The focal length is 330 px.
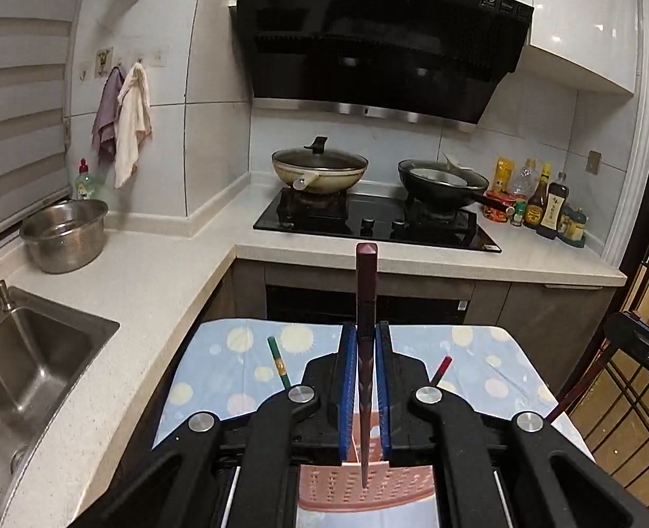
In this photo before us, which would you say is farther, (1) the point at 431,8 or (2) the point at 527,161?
(2) the point at 527,161

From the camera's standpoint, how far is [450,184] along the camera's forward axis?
2.988 ft

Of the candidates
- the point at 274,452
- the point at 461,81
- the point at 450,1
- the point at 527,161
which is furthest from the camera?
the point at 527,161

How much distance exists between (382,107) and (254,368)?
101.9 cm

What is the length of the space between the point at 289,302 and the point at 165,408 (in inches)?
20.67

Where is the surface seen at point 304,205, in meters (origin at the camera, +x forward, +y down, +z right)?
(1.067, -0.193, -0.069)

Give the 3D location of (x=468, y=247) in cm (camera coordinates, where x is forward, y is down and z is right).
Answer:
(92.0, -4.9, 43.6)

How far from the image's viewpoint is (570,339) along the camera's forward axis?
95.1cm

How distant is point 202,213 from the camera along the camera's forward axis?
35.27 inches

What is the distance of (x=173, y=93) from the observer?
26.41 inches

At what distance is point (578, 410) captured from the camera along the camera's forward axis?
103.2cm

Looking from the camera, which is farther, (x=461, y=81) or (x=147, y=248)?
(x=461, y=81)

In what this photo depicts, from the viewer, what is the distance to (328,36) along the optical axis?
80.5cm

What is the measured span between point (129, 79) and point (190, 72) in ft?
0.544

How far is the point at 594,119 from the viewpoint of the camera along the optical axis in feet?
3.045

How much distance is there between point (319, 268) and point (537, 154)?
1133 millimetres

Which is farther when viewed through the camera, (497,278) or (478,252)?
(478,252)

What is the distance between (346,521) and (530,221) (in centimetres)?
125.4

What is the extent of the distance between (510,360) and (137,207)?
1.017 metres

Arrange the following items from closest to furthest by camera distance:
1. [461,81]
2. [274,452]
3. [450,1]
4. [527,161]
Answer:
1. [274,452]
2. [450,1]
3. [461,81]
4. [527,161]

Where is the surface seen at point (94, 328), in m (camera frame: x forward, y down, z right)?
(0.484, 0.122, -0.429)

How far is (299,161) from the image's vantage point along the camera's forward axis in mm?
970

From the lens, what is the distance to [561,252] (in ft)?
3.111
